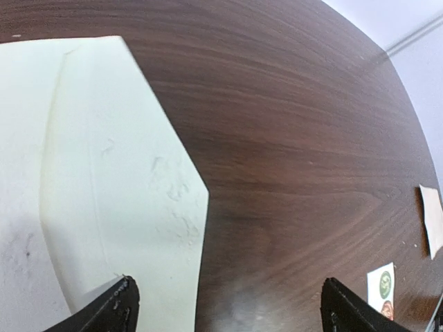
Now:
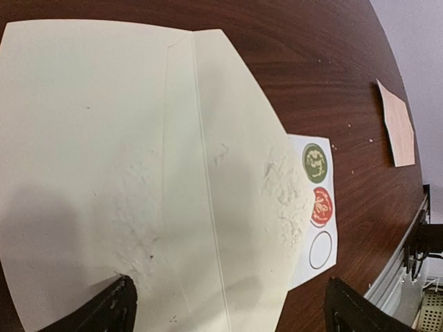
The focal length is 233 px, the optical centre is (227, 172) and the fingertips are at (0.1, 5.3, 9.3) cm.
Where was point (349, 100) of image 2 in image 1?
[404, 220]
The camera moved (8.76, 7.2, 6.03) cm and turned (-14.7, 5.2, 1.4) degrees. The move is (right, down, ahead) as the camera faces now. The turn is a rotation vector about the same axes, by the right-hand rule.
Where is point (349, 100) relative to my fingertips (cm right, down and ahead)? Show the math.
Same point in image 1: (404, 220)
Lens distortion: too large to triangulate
Estimated depth ≈ 23.2 cm
Right of the camera ≈ 13.9 cm
Down from the camera ≈ -8.2 cm
From the fingertips = (right, down, depth) - fingertips = (13.9, -8.2, 23.2) - (0.1, 5.3, 9.3) = (13.8, -13.5, 13.9) cm
Between the fingers? no
